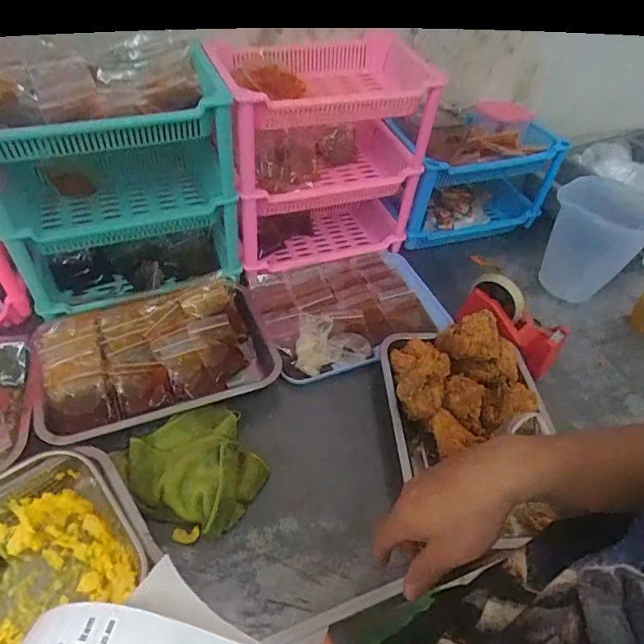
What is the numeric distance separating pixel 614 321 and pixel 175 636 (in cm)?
90.3

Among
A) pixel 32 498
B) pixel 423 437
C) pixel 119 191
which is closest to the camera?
pixel 32 498

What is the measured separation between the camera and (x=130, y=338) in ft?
2.269

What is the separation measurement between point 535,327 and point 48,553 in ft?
2.304

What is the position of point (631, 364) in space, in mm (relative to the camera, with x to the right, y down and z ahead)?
(502, 69, 780)

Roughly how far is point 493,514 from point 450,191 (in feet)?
2.281

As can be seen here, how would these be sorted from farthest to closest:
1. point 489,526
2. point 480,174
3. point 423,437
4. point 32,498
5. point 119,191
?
point 480,174 > point 119,191 > point 423,437 > point 32,498 > point 489,526

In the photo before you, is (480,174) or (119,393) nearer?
(119,393)

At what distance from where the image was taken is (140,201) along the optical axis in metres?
0.732

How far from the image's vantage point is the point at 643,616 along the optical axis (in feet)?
0.656

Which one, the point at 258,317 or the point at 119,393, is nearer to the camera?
the point at 119,393

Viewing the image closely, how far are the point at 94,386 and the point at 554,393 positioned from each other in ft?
2.178

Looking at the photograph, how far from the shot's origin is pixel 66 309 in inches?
27.24

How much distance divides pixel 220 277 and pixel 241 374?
0.541 ft

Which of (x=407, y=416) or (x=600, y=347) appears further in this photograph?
(x=600, y=347)

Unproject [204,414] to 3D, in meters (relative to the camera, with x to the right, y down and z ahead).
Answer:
(-0.159, 0.125, 0.647)

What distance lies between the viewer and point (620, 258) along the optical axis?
33.29 inches

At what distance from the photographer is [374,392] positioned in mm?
695

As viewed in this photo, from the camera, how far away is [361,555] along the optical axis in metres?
0.548

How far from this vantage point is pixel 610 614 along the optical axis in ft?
0.725

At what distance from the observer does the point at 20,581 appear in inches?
19.73

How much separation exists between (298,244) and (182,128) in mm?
360

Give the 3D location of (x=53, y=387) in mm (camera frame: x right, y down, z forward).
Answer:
(-345, 84, 617)
